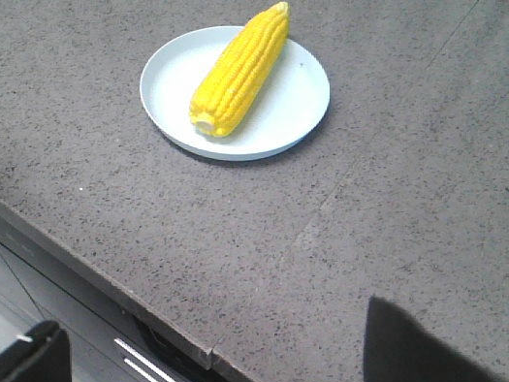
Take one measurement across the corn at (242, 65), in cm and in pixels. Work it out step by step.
Real size ≈ 4.7 cm
Edge pixels: (222, 52), (264, 80)
Size in the image = sqrt((264 - 222)^2 + (80 - 52)^2) = 50 px
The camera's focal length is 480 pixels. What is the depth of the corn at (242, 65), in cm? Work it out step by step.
Depth = focal length * real size / size in the image = 480 * 4.7 / 50 = 45.1 cm
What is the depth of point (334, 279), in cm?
37.2
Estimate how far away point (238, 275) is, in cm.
37.1
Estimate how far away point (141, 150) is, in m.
0.442
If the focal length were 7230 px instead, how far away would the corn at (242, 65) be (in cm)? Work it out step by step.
Depth = focal length * real size / size in the image = 7230 * 4.7 / 50 = 679.6 cm
